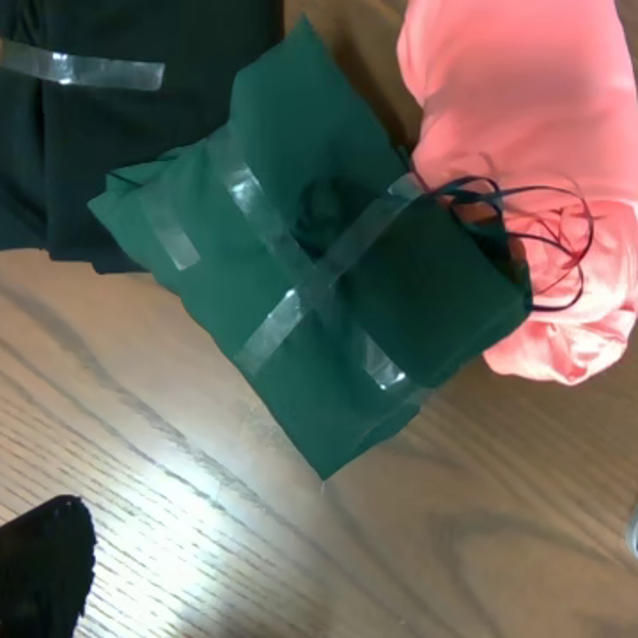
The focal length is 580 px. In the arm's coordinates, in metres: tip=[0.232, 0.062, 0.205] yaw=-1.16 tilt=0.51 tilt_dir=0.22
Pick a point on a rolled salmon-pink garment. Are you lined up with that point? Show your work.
Rolled salmon-pink garment: pixel (537, 197)
Spot straight below the gripper: (313, 407)
Offset right in the picture ≈ 0.105 m
Offset up in the picture ≈ 0.100 m
Picture right, in the arm's axes = (cos(yaw), sin(yaw)) = (cos(-1.16), sin(-1.16)) = (0.399, -0.917)
Picture up, in the arm's axes = (-sin(yaw), cos(yaw)) = (0.917, 0.399)
Move = offset right * picture right + offset up * picture up = 0.105 * (0.399, -0.917) + 0.100 * (0.917, 0.399) = (0.134, -0.056) m
Target = tip + move = (0.232, 0.062) + (0.134, -0.056) = (0.366, 0.006) m
Length of the move = sqrt(0.134^2 + (-0.056)^2) = 0.145 m
Lined up (within 0.02 m)? 0.145 >= 0.02, so no
